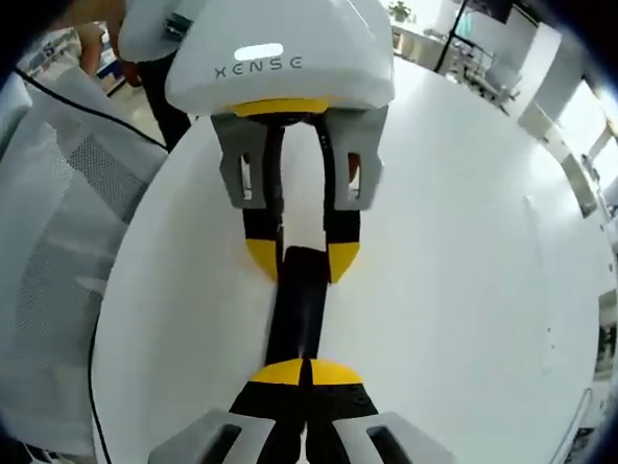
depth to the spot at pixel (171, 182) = 22.1 centimetres
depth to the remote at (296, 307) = 15.2 centimetres
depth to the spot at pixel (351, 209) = 12.7 centimetres
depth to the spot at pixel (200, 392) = 13.1 centimetres
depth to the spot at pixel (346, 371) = 8.1 centimetres
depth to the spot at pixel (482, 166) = 26.6 centimetres
